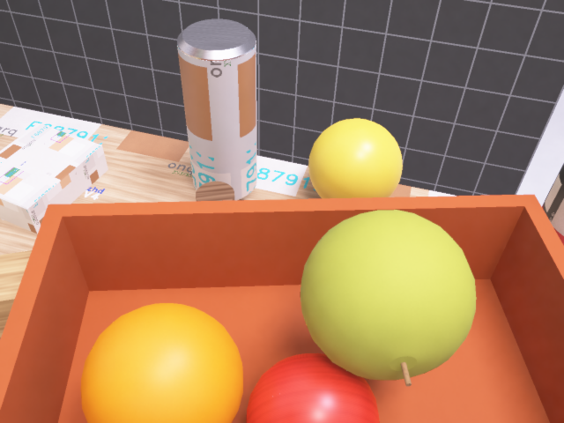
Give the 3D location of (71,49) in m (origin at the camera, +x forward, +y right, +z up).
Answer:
(0.852, -0.328, 0.252)

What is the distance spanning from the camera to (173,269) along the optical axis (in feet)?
1.18

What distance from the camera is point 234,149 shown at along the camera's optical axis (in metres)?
0.40

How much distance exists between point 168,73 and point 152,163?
1.306 ft

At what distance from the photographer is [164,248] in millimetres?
345

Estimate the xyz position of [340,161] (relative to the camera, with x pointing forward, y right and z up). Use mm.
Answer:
(392, 42, 36)

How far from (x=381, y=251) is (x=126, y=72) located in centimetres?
72.0

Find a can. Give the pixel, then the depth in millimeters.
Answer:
(220,102), 372 millimeters

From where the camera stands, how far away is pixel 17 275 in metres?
0.34

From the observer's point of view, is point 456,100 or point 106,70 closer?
point 456,100

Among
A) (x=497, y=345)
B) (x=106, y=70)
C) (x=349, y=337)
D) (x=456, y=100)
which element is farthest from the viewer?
(x=106, y=70)

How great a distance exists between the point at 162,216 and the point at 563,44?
552mm

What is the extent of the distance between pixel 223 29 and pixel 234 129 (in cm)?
6.8

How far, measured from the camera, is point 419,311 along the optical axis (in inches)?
8.93

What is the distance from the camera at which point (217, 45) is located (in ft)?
1.16

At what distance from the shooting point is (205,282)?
1.219ft

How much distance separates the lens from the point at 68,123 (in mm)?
513

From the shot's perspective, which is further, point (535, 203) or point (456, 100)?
point (456, 100)
